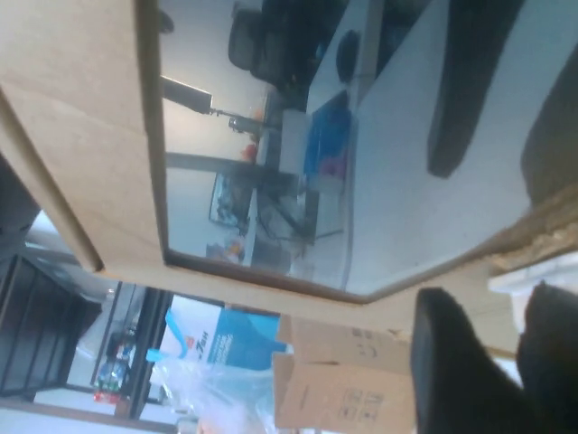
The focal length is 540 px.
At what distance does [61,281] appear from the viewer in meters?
2.388

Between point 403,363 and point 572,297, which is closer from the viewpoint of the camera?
point 572,297

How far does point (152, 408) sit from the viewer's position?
6.656ft

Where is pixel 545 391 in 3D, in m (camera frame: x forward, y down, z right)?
(0.111, 0.034, 0.053)

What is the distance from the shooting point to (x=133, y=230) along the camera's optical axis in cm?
16.7

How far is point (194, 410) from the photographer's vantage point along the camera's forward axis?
103.4cm

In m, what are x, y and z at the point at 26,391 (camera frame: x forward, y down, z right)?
(2.169, 0.666, -1.005)

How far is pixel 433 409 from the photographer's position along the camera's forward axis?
0.237 feet

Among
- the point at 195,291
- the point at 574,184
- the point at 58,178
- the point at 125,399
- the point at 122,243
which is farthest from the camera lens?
the point at 125,399

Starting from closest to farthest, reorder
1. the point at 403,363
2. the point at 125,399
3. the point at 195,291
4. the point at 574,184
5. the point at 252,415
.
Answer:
the point at 574,184 → the point at 195,291 → the point at 403,363 → the point at 252,415 → the point at 125,399

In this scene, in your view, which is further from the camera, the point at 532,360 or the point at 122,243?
the point at 122,243

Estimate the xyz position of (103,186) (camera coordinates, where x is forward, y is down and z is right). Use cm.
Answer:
(13.5, -0.9, -4.4)

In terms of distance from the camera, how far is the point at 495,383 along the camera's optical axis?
78mm

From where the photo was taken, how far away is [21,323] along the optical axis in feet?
6.595

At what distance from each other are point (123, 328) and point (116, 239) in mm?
1849

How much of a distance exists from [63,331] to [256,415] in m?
1.750

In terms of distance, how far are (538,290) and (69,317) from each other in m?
2.727

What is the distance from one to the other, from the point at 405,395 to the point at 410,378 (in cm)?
2.0

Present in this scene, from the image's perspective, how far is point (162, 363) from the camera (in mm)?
1059

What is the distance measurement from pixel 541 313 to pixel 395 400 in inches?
17.64

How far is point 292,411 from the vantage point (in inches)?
20.41

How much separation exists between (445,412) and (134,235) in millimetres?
124

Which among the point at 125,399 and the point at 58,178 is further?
the point at 125,399
